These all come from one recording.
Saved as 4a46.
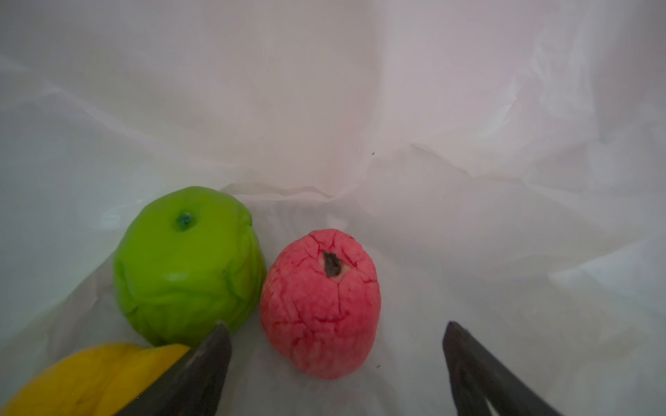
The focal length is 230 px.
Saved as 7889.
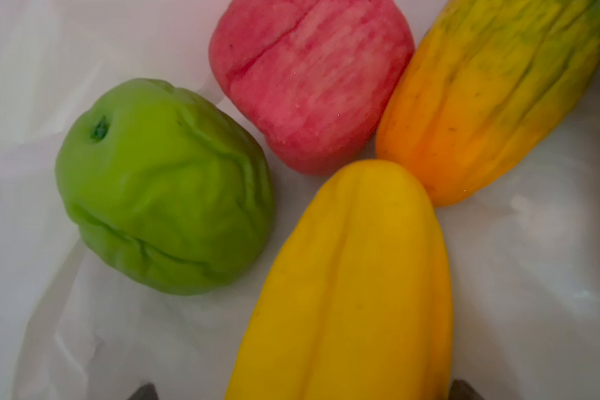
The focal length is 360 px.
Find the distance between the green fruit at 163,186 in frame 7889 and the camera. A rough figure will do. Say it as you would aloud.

Eleven centimetres.

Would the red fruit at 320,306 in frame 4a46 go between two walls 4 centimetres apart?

No.

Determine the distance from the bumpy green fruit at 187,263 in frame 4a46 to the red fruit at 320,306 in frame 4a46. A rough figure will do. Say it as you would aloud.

Seven centimetres.

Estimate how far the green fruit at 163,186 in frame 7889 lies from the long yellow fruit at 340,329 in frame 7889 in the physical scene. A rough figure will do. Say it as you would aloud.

Seven centimetres.

